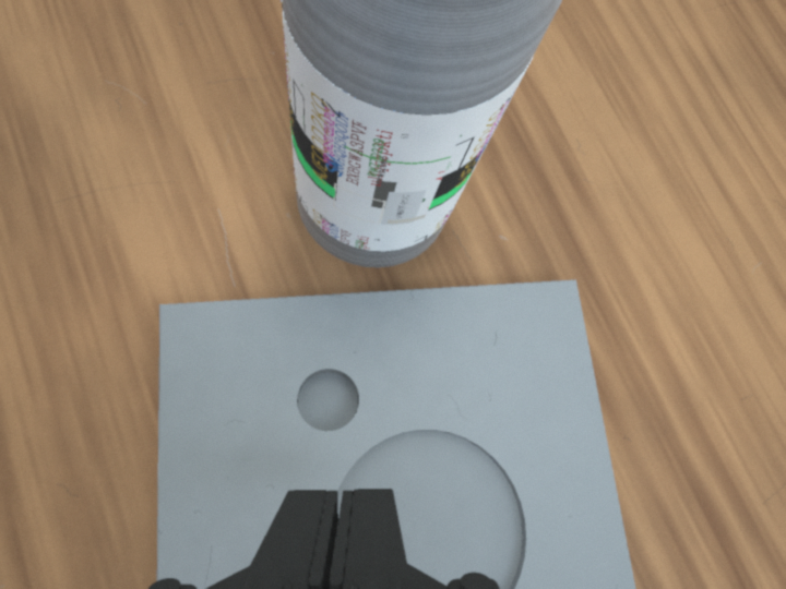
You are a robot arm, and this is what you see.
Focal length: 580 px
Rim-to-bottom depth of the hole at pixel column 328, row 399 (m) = 0.007 m
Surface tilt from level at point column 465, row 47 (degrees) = 67 degrees
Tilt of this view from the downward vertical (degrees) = 18 degrees
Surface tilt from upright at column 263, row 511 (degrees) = 90 degrees
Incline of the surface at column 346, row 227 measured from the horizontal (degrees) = 90 degrees
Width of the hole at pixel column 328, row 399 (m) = 0.017 m
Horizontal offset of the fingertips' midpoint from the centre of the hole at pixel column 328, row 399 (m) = 0.030 m
